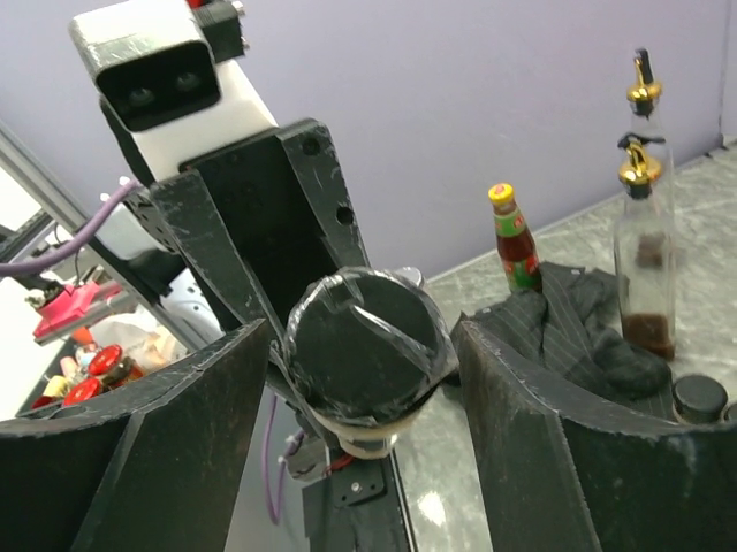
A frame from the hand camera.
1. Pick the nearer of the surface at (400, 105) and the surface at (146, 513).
The surface at (146, 513).
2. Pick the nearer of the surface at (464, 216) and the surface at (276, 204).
The surface at (276, 204).
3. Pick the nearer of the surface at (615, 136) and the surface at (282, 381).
The surface at (282, 381).
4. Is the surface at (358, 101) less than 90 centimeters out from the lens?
Yes.
